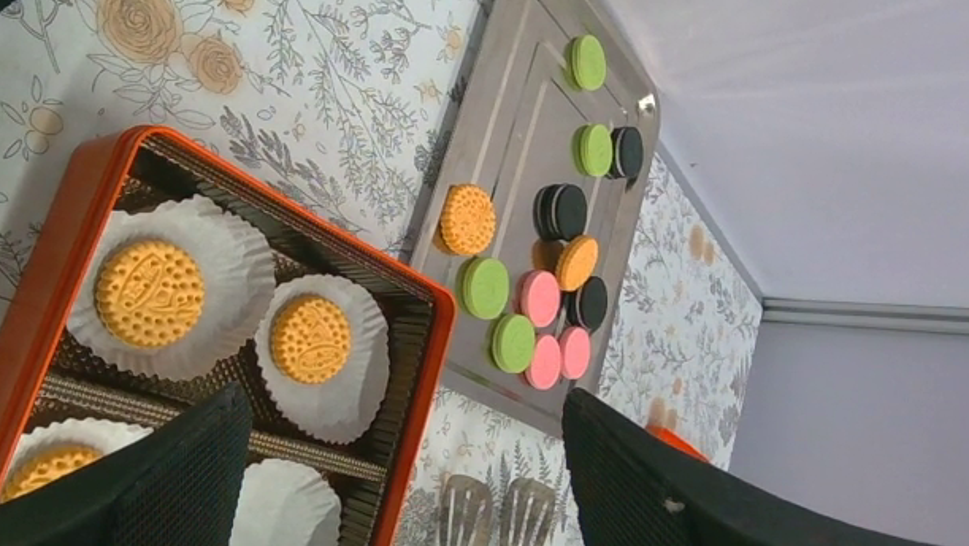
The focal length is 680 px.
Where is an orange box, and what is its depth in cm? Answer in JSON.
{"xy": [46, 381], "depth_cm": 24.9}
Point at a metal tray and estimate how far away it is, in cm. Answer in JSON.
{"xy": [524, 110], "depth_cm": 52.0}
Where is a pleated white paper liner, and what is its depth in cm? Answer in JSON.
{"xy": [332, 408], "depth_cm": 38.9}
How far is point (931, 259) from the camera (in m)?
0.757
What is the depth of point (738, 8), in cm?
52.7
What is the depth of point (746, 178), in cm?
73.6
